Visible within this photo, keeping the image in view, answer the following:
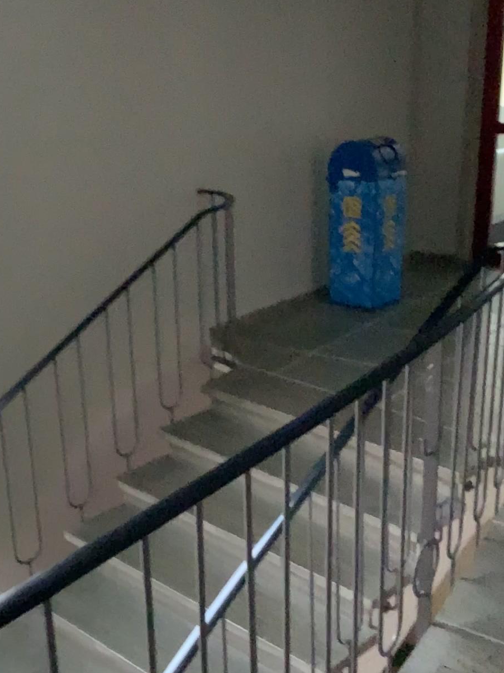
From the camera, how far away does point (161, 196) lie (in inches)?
197

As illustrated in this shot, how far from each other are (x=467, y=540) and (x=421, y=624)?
41 cm

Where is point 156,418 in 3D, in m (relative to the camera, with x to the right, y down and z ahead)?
(-0.50, 0.43, 4.68)

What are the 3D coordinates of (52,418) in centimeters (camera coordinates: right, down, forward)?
(-100, 41, 445)

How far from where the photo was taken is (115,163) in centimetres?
468

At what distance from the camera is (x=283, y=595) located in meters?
2.14

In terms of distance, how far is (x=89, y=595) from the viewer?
383 centimetres

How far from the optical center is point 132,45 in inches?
183

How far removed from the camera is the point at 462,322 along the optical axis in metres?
2.67

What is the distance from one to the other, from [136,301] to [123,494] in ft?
3.51

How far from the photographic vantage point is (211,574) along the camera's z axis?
3.78 meters

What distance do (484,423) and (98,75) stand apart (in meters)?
2.63

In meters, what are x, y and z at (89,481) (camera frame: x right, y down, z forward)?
(-0.82, 0.73, 4.49)

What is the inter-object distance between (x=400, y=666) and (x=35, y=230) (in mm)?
2765

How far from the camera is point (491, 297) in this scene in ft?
9.96

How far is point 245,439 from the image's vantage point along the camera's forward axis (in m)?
4.36
